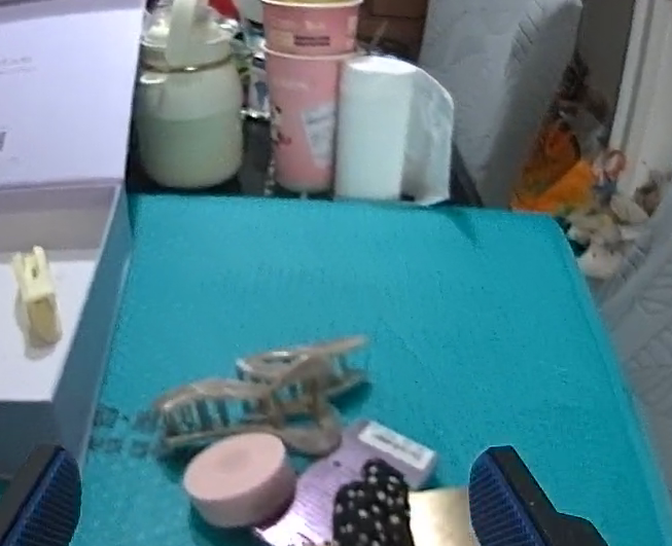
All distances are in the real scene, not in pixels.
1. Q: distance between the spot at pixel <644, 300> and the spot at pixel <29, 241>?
50 centimeters
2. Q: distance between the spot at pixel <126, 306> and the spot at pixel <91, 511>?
17 centimeters
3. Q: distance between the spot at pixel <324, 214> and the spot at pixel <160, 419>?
23 centimeters
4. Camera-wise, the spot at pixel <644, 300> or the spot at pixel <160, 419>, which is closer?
The spot at pixel <160, 419>
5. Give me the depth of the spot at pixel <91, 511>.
28 centimeters
